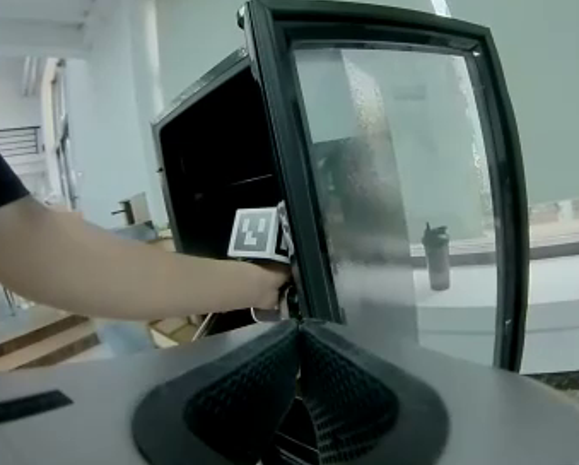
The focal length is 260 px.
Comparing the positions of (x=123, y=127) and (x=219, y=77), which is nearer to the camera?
(x=219, y=77)

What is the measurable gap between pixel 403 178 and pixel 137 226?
1659 mm

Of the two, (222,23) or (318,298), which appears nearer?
(318,298)

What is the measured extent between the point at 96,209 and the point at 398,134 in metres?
3.18

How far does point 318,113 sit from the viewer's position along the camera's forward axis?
26.0cm

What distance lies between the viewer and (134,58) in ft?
4.68

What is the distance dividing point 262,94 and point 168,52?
1.88 metres

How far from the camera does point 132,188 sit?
1793 millimetres

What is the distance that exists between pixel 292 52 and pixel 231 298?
0.957ft

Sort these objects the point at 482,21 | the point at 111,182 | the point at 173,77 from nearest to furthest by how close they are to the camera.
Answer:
1. the point at 482,21
2. the point at 173,77
3. the point at 111,182

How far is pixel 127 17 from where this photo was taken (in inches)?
53.24

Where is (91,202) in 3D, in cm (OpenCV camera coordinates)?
(-231.3, -27.2, 260.7)

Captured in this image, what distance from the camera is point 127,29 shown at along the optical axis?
1.38 metres

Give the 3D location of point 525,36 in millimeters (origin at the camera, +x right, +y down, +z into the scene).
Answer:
(782, -610, 501)

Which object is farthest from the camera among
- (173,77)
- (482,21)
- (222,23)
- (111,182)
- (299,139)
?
(111,182)

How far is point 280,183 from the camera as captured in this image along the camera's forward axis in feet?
0.77

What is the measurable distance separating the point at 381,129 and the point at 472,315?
665mm

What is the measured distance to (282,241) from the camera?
1.030 feet

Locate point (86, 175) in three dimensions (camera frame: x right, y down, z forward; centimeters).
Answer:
(-238.2, -58.2, 253.9)

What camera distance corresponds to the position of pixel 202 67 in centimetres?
131.4

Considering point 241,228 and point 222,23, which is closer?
point 241,228

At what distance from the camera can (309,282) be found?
0.25m

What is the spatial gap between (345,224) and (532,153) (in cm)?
84.6
